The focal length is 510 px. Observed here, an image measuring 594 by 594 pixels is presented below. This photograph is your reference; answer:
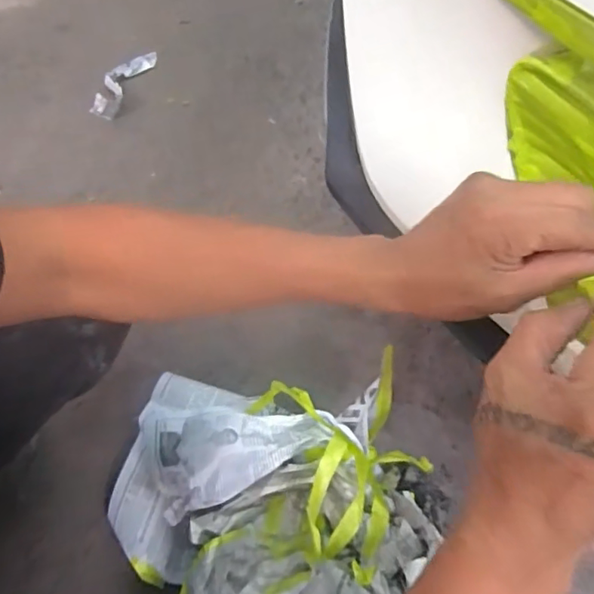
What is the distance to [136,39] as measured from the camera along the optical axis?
46.76 inches

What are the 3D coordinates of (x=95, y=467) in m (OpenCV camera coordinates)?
(-0.270, 0.223, 0.699)

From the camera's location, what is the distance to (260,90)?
1113 millimetres

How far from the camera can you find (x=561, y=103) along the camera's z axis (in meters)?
0.32

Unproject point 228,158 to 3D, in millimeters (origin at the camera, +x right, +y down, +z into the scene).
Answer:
(-145, -289, 1029)

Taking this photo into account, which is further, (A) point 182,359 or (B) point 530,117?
(A) point 182,359

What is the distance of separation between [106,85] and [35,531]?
2.763 feet

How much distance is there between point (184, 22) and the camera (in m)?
1.22

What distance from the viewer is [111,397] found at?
2.433 feet

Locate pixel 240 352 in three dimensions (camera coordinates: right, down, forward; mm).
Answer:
(-90, 83, 810)

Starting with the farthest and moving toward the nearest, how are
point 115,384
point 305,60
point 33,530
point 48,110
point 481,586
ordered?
point 305,60 > point 48,110 > point 115,384 > point 33,530 > point 481,586

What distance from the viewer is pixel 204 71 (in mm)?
1138

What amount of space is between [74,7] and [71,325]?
1177 mm

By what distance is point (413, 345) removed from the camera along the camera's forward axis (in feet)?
2.74

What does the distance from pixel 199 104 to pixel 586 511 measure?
1.05 m

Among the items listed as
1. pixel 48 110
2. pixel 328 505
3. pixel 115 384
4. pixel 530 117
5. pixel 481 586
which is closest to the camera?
pixel 481 586

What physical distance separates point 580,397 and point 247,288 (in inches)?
7.69

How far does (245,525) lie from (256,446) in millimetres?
78

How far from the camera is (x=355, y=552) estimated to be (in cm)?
53.1

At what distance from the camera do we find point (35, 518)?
666 millimetres

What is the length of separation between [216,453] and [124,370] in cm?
25.2

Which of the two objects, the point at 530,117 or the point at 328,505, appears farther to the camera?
the point at 328,505

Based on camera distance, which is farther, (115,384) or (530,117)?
(115,384)
